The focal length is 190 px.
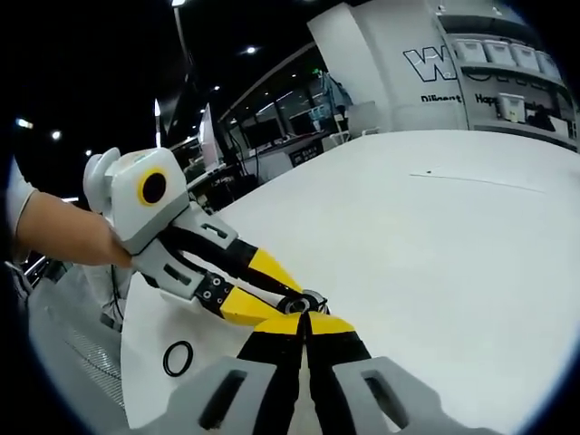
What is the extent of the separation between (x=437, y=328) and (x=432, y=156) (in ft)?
1.40

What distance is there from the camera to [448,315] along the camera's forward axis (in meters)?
0.09

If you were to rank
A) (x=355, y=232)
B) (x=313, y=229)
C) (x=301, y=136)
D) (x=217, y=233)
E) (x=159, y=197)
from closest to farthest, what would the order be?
(x=159, y=197)
(x=217, y=233)
(x=355, y=232)
(x=313, y=229)
(x=301, y=136)

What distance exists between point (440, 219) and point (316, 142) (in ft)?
7.07

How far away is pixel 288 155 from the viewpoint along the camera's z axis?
1965mm

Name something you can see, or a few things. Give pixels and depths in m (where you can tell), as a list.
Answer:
- loose ring [177,358]
- wheel [306,303]: 0.134 m

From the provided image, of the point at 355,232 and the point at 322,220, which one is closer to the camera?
the point at 355,232

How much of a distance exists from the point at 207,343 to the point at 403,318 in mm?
172

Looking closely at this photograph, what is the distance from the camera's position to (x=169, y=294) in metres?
0.11

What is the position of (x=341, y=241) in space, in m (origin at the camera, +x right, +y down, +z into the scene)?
(0.050, 0.021, 0.218)

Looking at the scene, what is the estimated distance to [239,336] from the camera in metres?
0.14

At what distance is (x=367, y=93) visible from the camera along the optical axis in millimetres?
1729

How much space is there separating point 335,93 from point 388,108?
2.046 ft

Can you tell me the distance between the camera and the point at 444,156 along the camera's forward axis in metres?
0.34

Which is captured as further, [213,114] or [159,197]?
[213,114]

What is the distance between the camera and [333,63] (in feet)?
5.66

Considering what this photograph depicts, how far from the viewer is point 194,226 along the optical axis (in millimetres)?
149

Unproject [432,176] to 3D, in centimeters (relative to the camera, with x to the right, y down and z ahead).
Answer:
(24.1, -8.3, 27.4)
